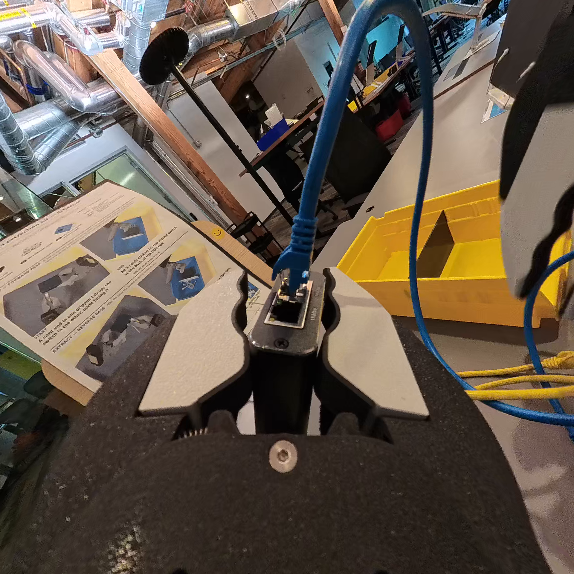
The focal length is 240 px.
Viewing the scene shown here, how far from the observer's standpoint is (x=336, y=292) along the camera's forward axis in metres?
0.106

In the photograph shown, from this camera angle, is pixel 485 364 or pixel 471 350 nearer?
pixel 485 364

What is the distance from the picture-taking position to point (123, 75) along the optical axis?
2.390 m

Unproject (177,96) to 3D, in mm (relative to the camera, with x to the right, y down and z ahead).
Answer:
(-2090, -3641, 4593)

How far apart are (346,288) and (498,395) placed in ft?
0.413

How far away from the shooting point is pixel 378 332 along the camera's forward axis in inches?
3.37

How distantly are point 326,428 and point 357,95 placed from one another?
14.474 feet

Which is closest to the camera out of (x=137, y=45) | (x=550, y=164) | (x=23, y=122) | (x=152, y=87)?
(x=550, y=164)

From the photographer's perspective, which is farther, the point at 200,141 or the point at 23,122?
the point at 200,141

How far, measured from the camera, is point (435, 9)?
1.522m

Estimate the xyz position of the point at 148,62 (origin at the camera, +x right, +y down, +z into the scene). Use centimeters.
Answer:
(-86.5, -140.4, 150.3)

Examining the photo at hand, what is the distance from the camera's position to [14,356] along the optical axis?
4697mm

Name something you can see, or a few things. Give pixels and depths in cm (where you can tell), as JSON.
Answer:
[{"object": "blue cord", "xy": [320, 174]}, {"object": "black switch", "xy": [284, 326], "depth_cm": 8.0}, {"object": "yellow bin", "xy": [435, 264], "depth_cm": 42.1}]

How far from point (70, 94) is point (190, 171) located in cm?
118.3

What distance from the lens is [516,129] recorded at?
11.9 cm

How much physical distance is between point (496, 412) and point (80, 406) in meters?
3.356

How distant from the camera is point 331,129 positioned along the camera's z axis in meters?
0.073

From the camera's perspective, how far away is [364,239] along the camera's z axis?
1.739 feet
